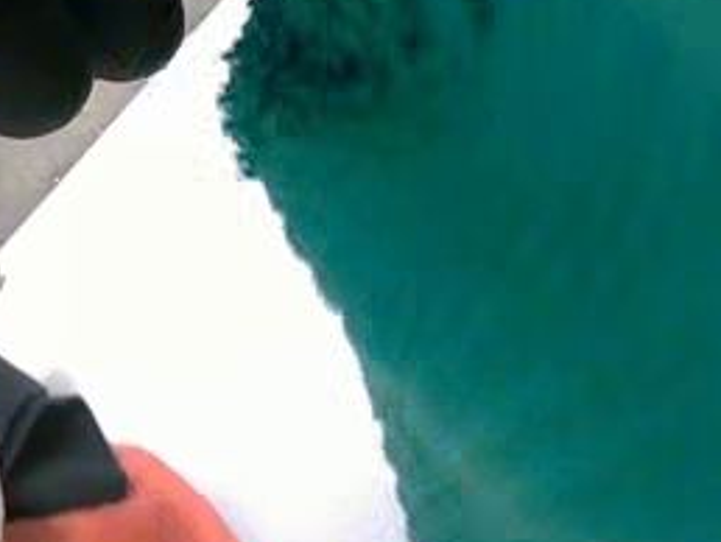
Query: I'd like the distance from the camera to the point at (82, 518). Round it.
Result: roughly 34 cm
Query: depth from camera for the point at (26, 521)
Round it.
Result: roughly 33 cm
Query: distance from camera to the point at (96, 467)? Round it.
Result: roughly 36 cm
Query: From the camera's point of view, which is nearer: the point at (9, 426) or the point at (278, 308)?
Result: the point at (9, 426)
